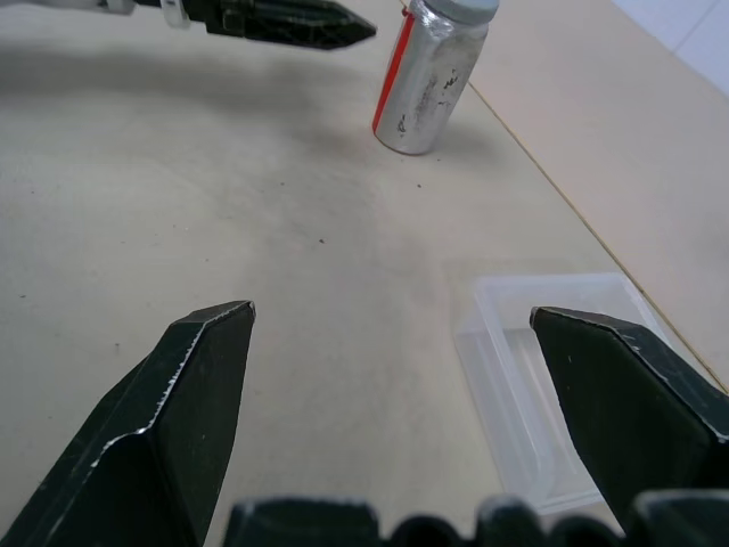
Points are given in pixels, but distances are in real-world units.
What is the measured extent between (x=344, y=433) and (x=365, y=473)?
0.019 metres

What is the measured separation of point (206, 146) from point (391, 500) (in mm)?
225

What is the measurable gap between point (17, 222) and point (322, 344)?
6.25 inches

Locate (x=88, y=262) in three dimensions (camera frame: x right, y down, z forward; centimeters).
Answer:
(-13.0, -0.5, 21.4)

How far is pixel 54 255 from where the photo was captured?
0.210 m

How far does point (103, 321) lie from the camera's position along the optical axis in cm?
19.9

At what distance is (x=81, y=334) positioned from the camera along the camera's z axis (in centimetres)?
19.4

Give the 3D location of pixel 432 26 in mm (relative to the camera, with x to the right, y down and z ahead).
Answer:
(42, -142, 258)

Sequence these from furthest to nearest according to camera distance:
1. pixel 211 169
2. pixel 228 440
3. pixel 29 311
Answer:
1. pixel 211 169
2. pixel 29 311
3. pixel 228 440

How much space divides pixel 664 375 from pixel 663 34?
69.9 cm

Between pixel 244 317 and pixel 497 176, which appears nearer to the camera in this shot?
pixel 244 317

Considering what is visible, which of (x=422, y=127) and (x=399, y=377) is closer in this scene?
(x=399, y=377)

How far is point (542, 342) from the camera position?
9.9 centimetres

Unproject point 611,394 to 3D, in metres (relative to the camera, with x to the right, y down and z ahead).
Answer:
(0.043, 0.021, 0.075)

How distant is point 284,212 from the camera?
10.51 inches

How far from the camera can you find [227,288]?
22.7cm

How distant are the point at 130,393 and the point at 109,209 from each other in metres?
0.204

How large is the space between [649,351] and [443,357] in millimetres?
171

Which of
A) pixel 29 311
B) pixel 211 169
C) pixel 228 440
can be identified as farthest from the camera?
pixel 211 169

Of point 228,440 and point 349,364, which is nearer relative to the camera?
point 228,440

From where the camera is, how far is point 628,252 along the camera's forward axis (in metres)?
0.328

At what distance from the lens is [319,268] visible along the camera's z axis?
0.824 ft

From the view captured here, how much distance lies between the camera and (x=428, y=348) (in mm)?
239
